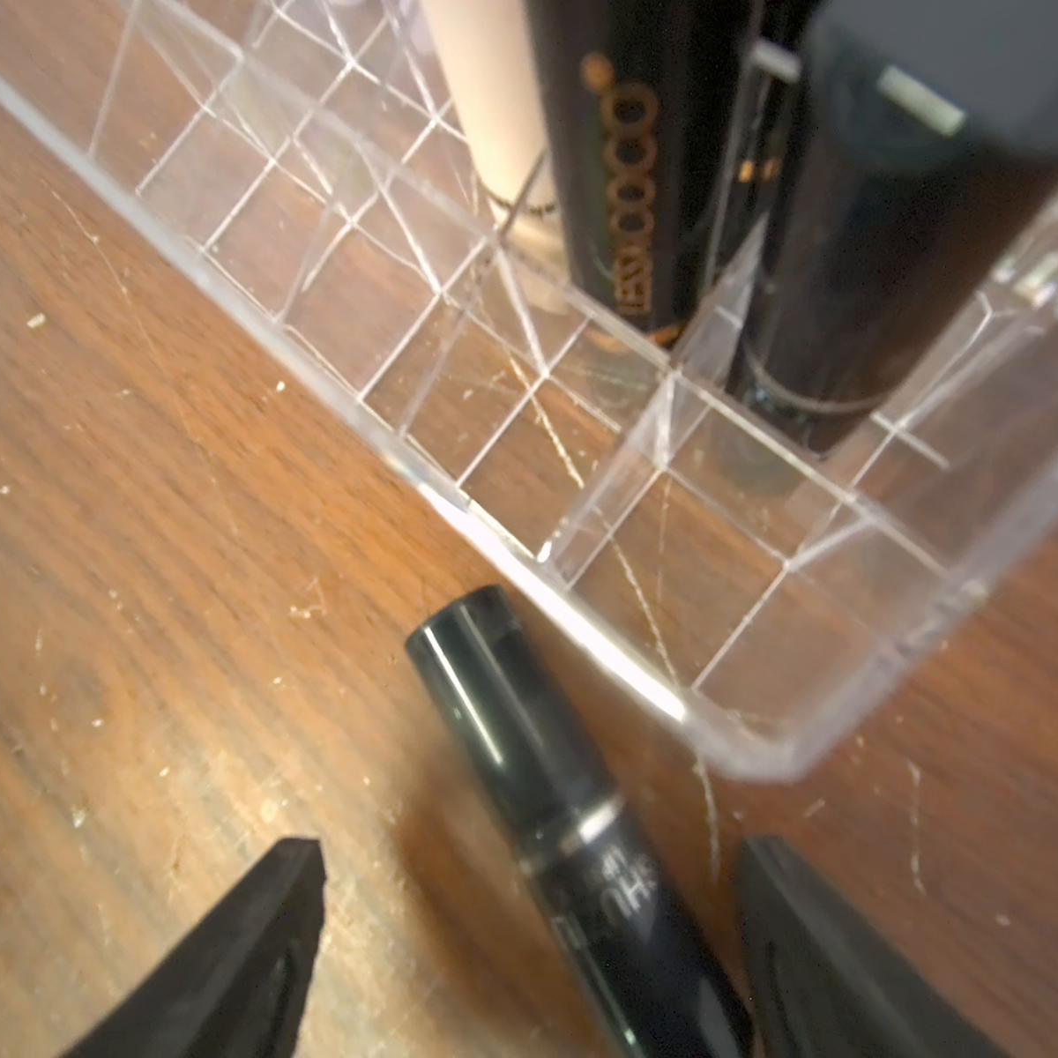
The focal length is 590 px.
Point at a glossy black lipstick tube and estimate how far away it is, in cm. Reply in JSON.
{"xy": [659, 989], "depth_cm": 8.5}
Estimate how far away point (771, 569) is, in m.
0.109
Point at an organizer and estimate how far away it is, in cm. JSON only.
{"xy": [752, 575], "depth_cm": 10.9}
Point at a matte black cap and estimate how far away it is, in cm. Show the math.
Location: (529, 747)
Endpoints: (458, 741), (556, 686)
Apparent span = √((556 - 458)² + (741 - 686)²) = 112 px
Real span ≈ 1.8 cm
Distance from the camera = focal length · real span / apparent span = 590 · 1.8 / 112 = 9.5 cm
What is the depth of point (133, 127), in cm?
16.7
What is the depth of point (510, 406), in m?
0.126
